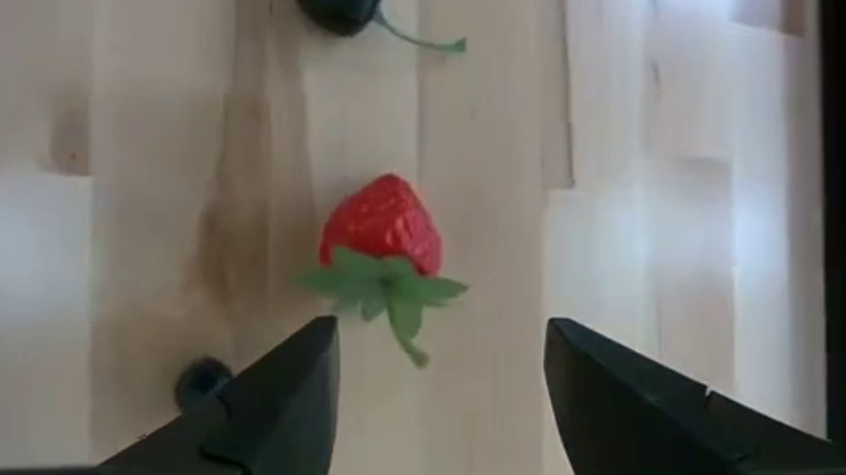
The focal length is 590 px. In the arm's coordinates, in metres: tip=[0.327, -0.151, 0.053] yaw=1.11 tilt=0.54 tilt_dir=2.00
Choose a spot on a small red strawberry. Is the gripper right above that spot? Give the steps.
Small red strawberry: at (378, 270)
Spot straight below the gripper: (370, 321)
Gap right in the image: about -0.004 m
Gap up in the image: about 0.013 m
Image right, in the arm's axes = (cos(yaw), sin(yaw)) = (cos(1.11), sin(1.11)) = (0.445, 0.896)
Image up, in the arm's axes = (-sin(yaw), cos(yaw)) = (-0.896, 0.445)
Move = gap right * image right + gap up * image up = -0.004 * (0.445, 0.896) + 0.013 * (-0.896, 0.445) = (-0.013, 0.002) m
New position = tip + move = (0.327, -0.151) + (-0.013, 0.002) = (0.314, -0.149) m
Distance to move = sqrt((-0.013)^2 + 0.002^2) = 0.013 m
Lined up (within 0.02 m)? 0.013 < 0.02, so yes
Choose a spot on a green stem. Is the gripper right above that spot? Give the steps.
Green stem: at (450, 47)
Spot straight below the gripper: (370, 321)
Gap right in the image: about 0.029 m
Gap up in the image: about 0.084 m
Image right, in the arm's axes = (cos(yaw), sin(yaw)) = (cos(1.11), sin(1.11)) = (0.445, 0.896)
Image up, in the arm's axes = (-sin(yaw), cos(yaw)) = (-0.896, 0.445)
Move = gap right * image right + gap up * image up = 0.029 * (0.445, 0.896) + 0.084 * (-0.896, 0.445) = (-0.062, 0.063) m
New position = tip + move = (0.327, -0.151) + (-0.062, 0.063) = (0.265, -0.088) m
Distance to move = sqrt((-0.062)^2 + 0.063^2) = 0.088 m
Lined up (within 0.02 m)? 0.088 >= 0.02, so no
